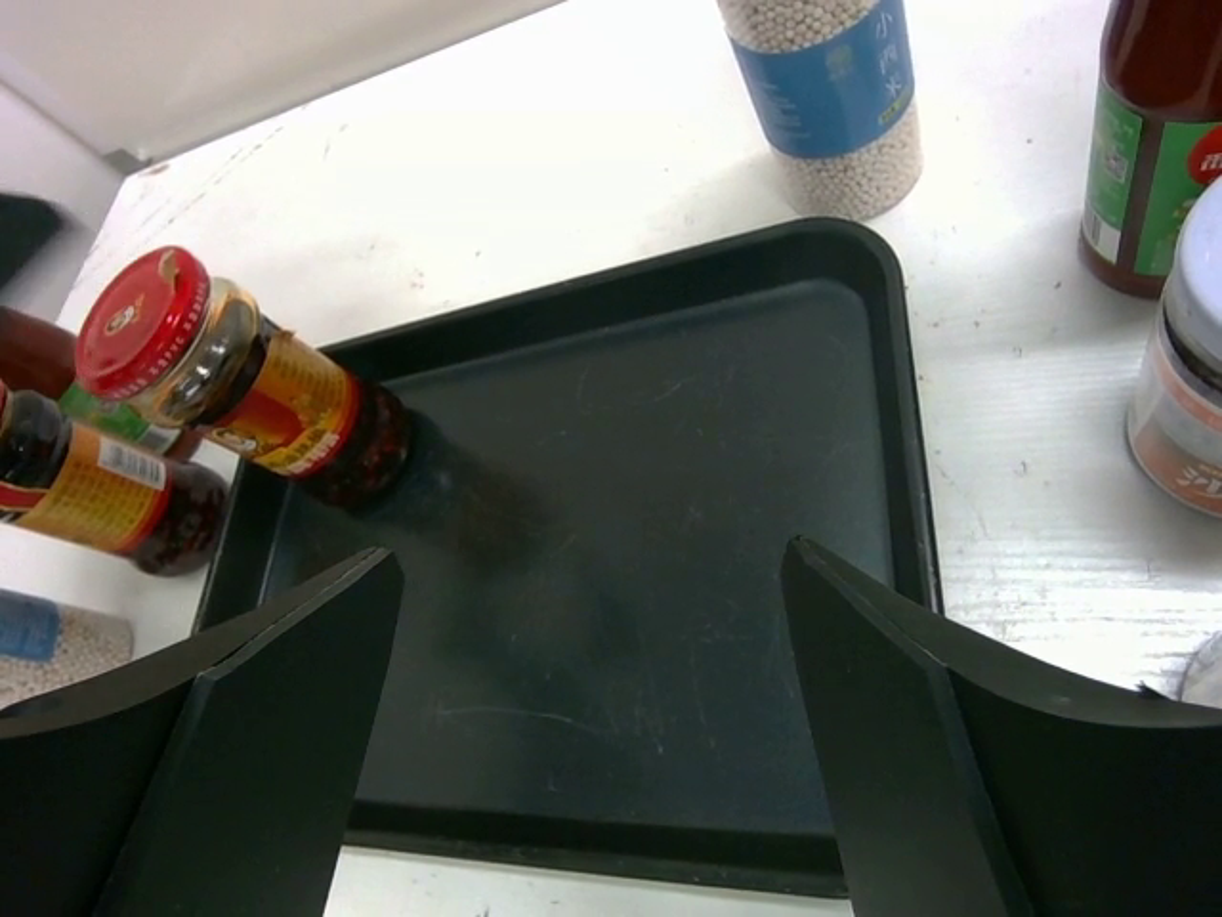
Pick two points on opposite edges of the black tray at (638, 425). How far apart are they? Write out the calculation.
Real size ≈ 23.7 cm
Edge pixels: (541, 863), (604, 275)
Apparent size = √((604 - 541)² + (863 - 275)²) = 591 px
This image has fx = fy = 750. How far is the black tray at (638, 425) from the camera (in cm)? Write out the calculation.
Distance from the camera = focal length · real size / apparent size = 750 · 23.7 / 591 = 30.1 cm
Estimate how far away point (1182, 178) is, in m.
0.205
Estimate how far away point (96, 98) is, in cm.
67.4
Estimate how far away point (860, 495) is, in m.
0.270
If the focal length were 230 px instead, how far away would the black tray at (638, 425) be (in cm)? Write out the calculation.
Distance from the camera = focal length · real size / apparent size = 230 · 23.7 / 591 = 9.2 cm
